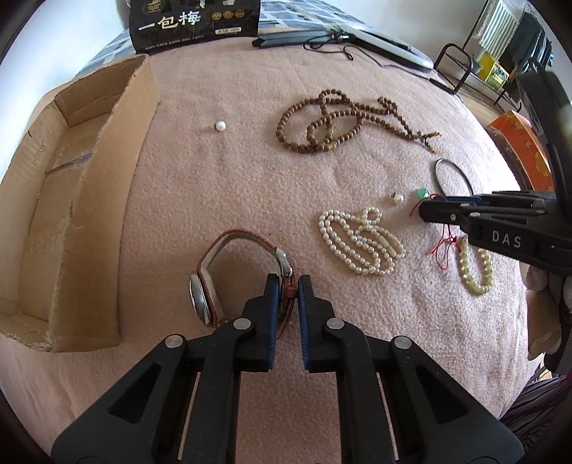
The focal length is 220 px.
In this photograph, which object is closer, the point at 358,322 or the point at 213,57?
the point at 358,322

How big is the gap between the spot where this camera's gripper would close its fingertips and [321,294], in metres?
0.023

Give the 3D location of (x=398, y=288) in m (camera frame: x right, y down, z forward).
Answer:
(0.079, 0.045, 0.138)

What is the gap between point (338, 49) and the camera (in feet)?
0.993

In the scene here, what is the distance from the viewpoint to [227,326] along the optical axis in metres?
0.074

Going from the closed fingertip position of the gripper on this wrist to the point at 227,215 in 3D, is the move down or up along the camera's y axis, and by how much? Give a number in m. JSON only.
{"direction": "up", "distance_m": 0.041}

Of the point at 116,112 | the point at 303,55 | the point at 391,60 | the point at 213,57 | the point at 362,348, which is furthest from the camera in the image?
the point at 391,60

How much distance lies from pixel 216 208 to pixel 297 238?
0.193 feet

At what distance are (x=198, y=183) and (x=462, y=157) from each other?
12.34 inches

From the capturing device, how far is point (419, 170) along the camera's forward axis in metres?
0.187

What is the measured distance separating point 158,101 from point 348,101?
0.212 m

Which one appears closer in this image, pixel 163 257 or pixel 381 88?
pixel 163 257

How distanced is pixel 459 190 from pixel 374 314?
175 mm

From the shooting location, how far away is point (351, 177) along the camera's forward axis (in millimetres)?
171

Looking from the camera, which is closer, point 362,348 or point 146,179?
point 362,348

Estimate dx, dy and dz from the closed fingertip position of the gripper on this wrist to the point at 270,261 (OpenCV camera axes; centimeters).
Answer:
(-1.0, -1.2, 0.5)

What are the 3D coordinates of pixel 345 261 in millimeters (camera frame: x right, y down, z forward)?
(38, 24, 141)

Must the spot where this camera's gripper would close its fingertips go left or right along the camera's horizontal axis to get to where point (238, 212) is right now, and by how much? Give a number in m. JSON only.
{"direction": "left", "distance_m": 0.033}

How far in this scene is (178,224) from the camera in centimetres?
13.8

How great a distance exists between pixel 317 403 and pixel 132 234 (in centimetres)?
16.8

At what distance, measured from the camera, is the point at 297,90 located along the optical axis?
21.7cm

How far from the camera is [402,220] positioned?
0.161 metres

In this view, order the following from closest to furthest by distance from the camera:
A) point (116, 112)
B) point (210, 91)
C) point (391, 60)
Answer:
point (116, 112), point (210, 91), point (391, 60)

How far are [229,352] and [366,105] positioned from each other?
0.261 meters

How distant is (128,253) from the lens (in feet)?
0.408

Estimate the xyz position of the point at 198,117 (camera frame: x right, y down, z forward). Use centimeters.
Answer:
(-8.5, -10.3, 18.2)

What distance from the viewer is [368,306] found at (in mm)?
131
